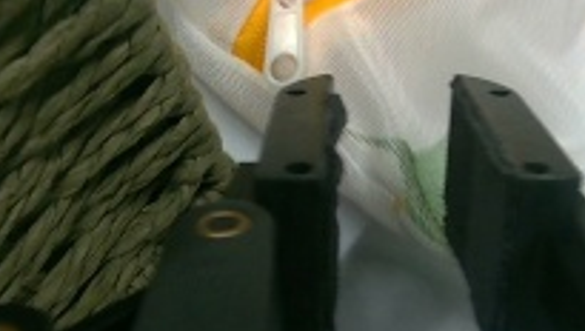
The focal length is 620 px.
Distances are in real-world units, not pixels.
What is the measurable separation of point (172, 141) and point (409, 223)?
0.045m

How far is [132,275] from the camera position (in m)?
0.106

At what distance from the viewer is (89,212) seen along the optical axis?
96 mm

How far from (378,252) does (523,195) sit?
0.134 ft

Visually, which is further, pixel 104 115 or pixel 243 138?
pixel 243 138

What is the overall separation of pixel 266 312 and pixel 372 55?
0.245 feet

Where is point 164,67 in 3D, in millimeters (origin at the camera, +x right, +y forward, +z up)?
(-17, 86, 13)

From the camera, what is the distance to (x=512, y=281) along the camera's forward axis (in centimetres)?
7.8

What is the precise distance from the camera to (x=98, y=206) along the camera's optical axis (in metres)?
0.096

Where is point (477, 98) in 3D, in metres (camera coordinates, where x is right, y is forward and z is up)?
(0.029, 0.095, 0.010)

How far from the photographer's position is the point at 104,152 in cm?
8.8

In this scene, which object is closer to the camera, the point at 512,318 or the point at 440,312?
the point at 512,318

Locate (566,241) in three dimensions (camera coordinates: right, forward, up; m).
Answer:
(0.034, 0.073, -0.009)

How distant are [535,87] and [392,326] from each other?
0.056 metres

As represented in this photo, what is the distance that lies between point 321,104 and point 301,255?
0.095ft

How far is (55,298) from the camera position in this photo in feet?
0.316

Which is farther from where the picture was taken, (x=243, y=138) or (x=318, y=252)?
(x=243, y=138)

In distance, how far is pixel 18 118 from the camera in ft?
0.241

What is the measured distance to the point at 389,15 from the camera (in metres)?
0.126

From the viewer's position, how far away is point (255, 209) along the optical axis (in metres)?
0.077

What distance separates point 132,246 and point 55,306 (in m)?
0.015
